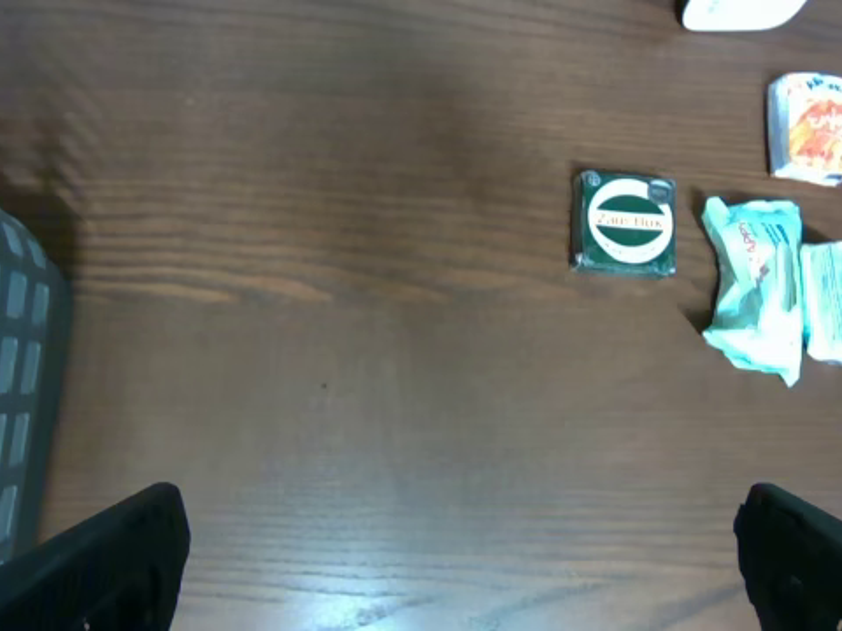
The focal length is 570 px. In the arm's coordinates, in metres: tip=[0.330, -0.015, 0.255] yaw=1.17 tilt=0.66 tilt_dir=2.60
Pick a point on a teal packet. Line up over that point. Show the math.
Teal packet: pixel (755, 230)
Where the gripper would land: (406, 453)
Error right in the image ≈ 0.221 m
Error up in the image ≈ 0.143 m
Image right, in the arm's axes = (cos(yaw), sin(yaw)) = (cos(1.17), sin(1.17)) = (0.390, 0.921)
Image up, in the arm's axes = (-sin(yaw), cos(yaw)) = (-0.921, 0.390)
Move = error right × image right + error up × image up = 0.221 × (0.390, 0.921) + 0.143 × (-0.921, 0.390) = (-0.046, 0.259) m
Target = tip + move = (0.330, -0.015) + (-0.046, 0.259) = (0.284, 0.244) m
Distance to move = √((-0.046)² + 0.259²) = 0.263 m
Already lined up (within 0.02 m)? 0.263 ≥ 0.02, so no
